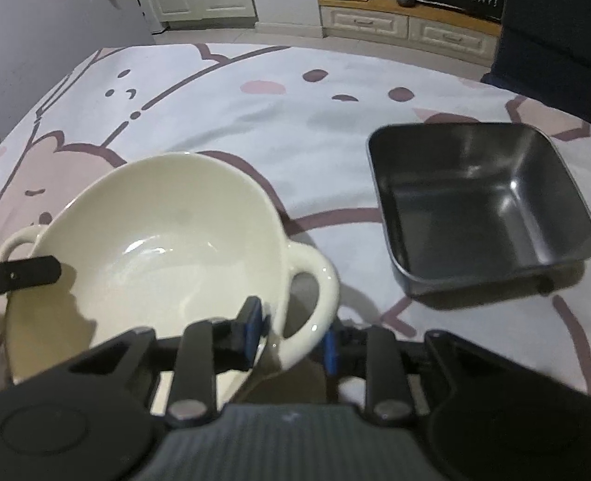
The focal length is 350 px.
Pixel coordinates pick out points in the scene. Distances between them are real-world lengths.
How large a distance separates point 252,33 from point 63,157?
2.04m

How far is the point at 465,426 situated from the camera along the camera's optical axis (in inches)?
1.94

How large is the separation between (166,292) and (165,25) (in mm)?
2826

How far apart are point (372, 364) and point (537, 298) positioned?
17.3 centimetres

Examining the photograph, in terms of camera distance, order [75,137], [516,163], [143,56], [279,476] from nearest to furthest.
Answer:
[279,476] < [516,163] < [75,137] < [143,56]

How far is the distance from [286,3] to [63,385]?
216.7cm

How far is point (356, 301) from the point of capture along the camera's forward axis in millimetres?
199

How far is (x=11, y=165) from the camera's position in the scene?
34.4cm

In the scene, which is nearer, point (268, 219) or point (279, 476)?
point (279, 476)

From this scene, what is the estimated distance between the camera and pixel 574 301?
17.2 centimetres

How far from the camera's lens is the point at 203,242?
0.20 metres

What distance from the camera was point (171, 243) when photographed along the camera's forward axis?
0.677 feet

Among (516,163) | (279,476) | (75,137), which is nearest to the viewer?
(279,476)

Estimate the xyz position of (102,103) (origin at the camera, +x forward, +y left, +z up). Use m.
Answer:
(0.369, 0.249, 0.175)

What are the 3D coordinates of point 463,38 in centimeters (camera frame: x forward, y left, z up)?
(142.1, -88.1, 104.3)

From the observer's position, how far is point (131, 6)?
2.566 ft

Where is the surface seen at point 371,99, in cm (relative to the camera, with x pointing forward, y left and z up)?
(28.9, -6.9, 12.7)

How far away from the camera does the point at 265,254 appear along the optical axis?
0.549 feet

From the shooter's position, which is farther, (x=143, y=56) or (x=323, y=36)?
(x=323, y=36)

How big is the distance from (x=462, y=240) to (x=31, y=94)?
3.126 ft

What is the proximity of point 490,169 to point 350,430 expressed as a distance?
9.03 inches

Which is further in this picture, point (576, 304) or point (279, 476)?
point (576, 304)

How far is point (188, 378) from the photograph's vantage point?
0.07 meters
